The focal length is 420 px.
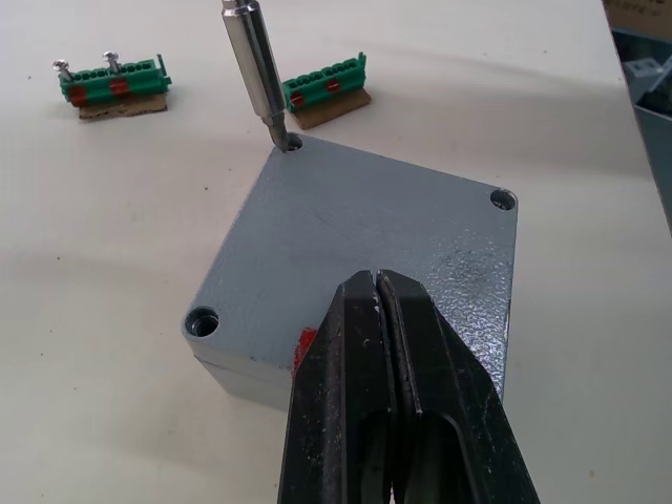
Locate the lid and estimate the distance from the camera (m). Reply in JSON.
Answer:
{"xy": [368, 263], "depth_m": 0.108}

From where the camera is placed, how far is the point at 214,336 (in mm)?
94

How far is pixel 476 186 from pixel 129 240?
0.435 feet

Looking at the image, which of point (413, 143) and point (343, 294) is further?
point (413, 143)

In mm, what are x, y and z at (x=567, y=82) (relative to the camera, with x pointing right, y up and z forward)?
(139, 102, 247)

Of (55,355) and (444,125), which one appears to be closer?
(55,355)

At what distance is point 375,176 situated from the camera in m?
0.123

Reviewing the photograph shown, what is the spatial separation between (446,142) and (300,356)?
0.516 feet

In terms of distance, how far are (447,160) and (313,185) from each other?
0.108 metres

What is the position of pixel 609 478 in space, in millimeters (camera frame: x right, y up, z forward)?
(91, -76, 136)

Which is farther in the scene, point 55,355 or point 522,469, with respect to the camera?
point 55,355

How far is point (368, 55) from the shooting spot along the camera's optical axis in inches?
9.50

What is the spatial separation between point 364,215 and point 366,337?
0.054 metres

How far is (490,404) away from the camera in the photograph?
0.061m

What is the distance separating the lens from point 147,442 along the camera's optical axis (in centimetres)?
12.7

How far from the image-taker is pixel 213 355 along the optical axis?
0.323ft

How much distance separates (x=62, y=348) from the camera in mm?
140

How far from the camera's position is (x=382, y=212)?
117mm
